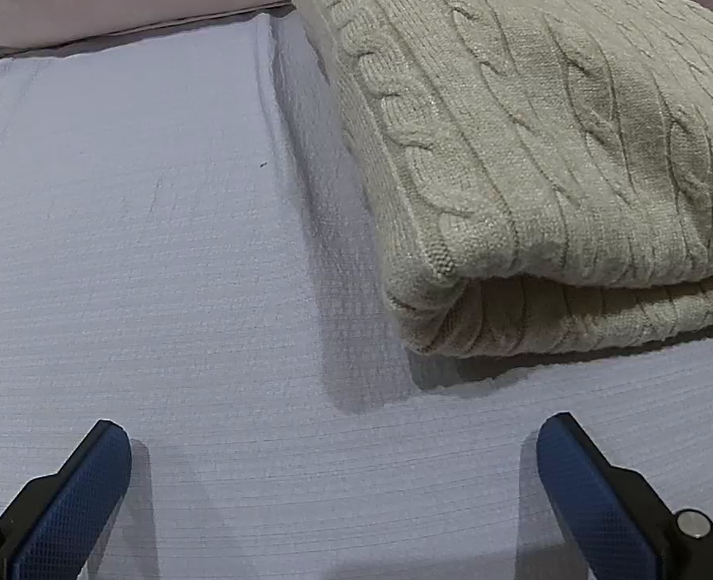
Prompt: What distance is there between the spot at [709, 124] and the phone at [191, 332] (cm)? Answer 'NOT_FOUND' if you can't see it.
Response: NOT_FOUND

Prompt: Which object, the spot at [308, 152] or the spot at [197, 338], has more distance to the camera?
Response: the spot at [308, 152]

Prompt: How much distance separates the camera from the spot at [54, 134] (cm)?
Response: roughly 19.0 centimetres

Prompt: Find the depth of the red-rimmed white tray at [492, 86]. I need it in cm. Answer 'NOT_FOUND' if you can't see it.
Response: NOT_FOUND

